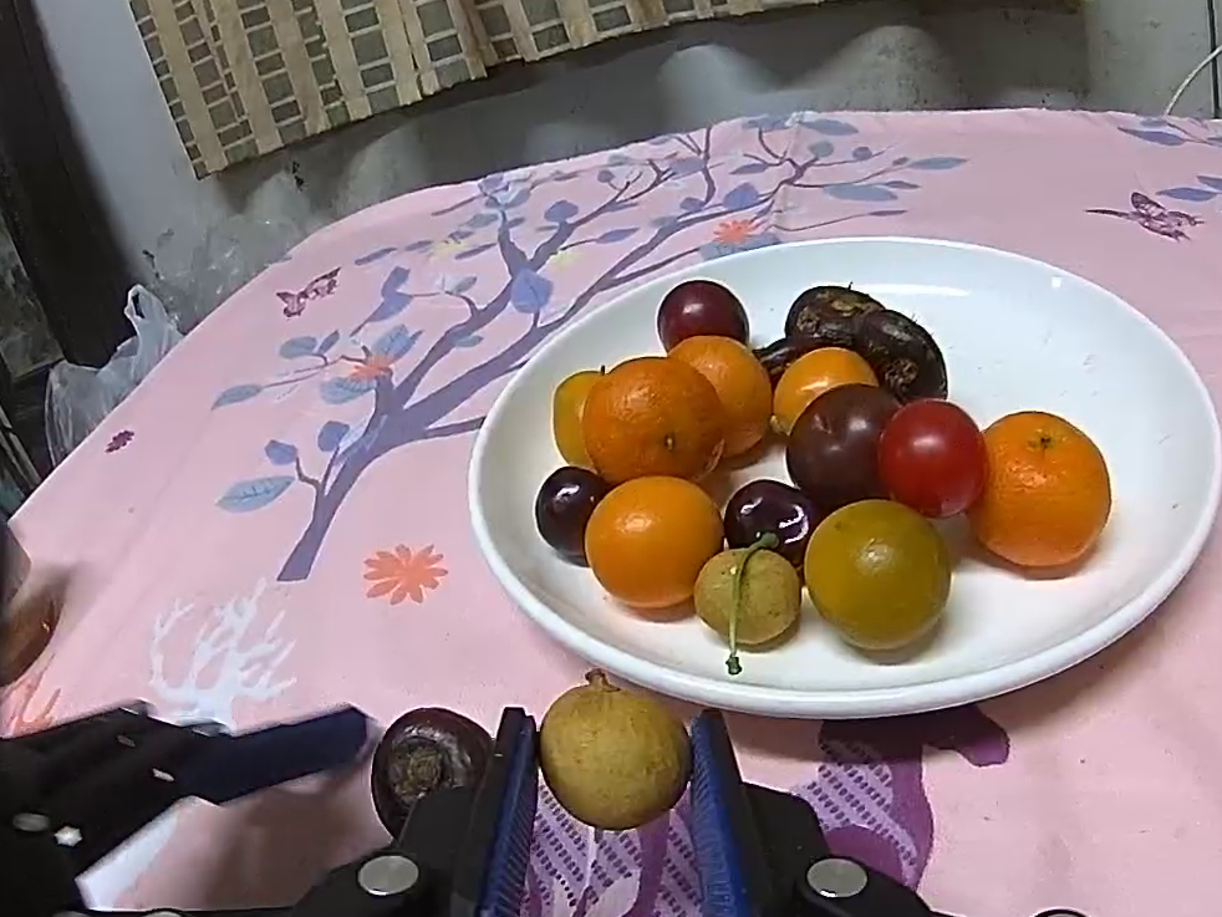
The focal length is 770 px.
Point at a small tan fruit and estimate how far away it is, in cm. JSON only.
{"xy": [612, 749], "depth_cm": 12.0}
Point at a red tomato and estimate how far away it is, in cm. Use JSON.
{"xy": [931, 447], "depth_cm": 18.3}
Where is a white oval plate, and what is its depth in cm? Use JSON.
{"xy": [1028, 334], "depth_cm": 27.6}
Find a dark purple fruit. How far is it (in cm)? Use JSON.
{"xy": [834, 441], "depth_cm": 21.2}
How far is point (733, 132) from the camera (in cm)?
55.9
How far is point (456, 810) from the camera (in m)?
0.096
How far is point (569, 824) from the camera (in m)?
0.186
